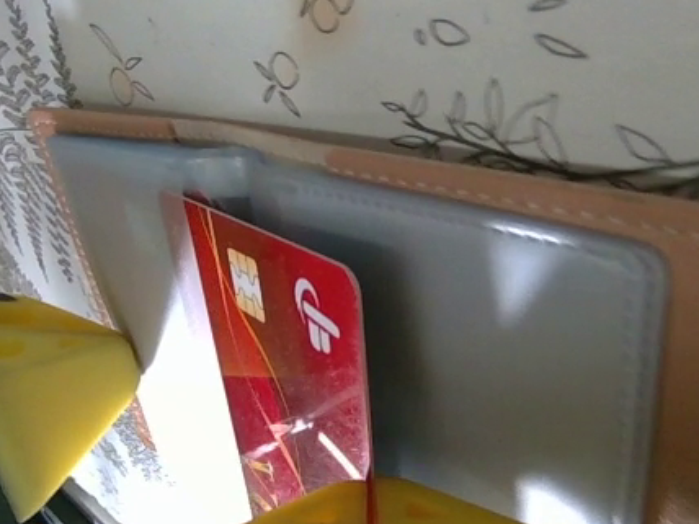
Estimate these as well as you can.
Seen from the camera, the surface at 690,436 lies at a depth of sixty-seven millimetres.
Seen from the camera, of the surface at 570,392 and the surface at 4,461 the further one is the surface at 4,461.
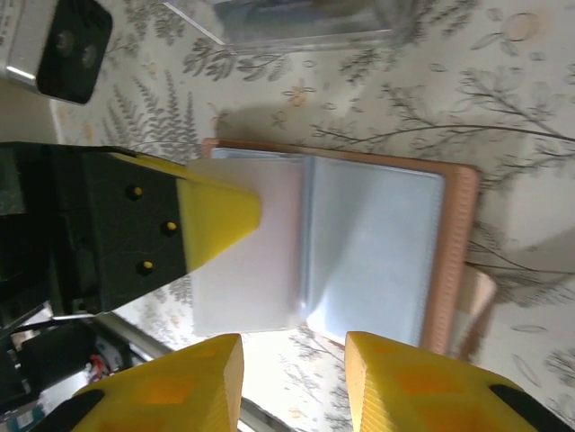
Seen from the camera, the surface at 47,16 lies at a depth of one hundred twenty millimetres.
Seen from the camera, of the surface at 178,291 and the surface at 546,65 the further one is the surface at 178,291.
